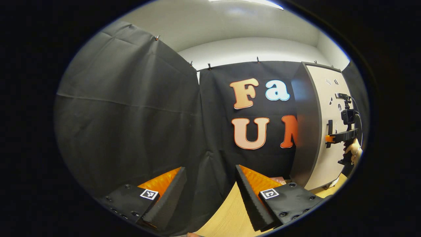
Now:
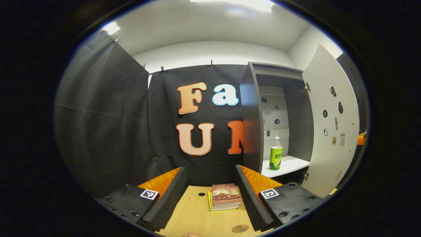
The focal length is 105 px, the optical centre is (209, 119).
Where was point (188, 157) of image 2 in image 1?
[241, 152]
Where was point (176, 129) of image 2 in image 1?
[232, 124]
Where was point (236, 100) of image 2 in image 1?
[288, 95]
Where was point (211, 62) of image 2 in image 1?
[257, 59]
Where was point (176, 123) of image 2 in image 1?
[232, 118]
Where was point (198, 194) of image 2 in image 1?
hidden
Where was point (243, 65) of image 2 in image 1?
[287, 61]
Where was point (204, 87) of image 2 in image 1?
[256, 83]
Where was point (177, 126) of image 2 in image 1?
[233, 121]
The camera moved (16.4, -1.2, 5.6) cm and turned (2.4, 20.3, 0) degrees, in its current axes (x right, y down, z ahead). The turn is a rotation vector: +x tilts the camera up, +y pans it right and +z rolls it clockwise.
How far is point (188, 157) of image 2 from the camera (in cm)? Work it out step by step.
Same point in image 1: (241, 152)
Lens distortion: too large to triangulate
Estimated depth ≈ 89.1 cm
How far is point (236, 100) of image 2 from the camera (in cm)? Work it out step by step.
Same point in image 1: (288, 95)
Lens distortion: too large to triangulate
Estimated depth ≈ 91.5 cm
